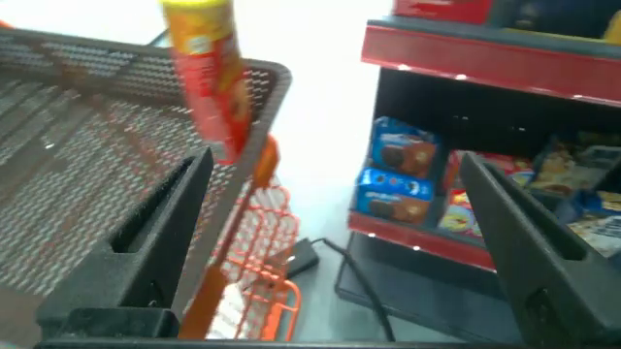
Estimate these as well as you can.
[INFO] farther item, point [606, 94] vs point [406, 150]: point [406, 150]
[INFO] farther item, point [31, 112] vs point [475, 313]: point [475, 313]
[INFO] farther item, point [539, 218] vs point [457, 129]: point [457, 129]
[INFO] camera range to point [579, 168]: 49.2 cm
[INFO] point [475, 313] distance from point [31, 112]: 95.3 cm
